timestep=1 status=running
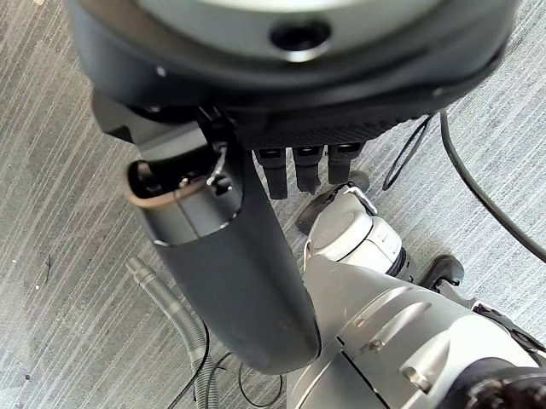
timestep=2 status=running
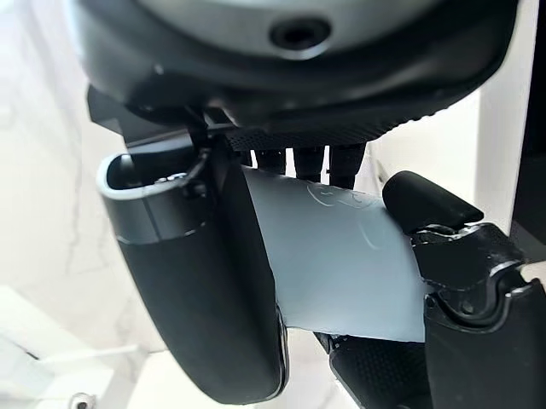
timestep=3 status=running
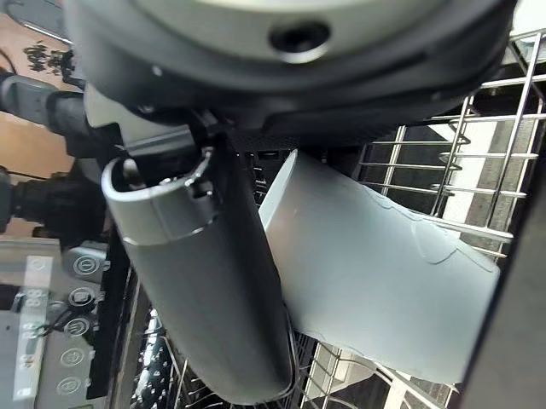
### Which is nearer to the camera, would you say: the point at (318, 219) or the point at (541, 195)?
point at (541, 195)

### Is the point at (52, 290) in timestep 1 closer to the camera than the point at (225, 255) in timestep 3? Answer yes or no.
No.

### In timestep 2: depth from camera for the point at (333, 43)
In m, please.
0.044

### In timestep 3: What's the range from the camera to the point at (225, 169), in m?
0.062

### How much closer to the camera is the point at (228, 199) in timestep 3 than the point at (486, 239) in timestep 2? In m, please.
0.029

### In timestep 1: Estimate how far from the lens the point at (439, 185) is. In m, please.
0.573

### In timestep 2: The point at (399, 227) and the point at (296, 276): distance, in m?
0.050

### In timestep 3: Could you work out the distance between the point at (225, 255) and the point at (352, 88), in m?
0.047

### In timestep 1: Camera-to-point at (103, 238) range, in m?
0.722

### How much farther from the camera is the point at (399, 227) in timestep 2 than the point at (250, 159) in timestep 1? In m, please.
0.035

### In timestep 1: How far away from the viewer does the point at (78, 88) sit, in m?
0.663

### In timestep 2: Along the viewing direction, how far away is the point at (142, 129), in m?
0.059

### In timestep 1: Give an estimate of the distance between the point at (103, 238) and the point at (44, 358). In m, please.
0.499

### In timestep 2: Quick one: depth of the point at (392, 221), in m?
0.113

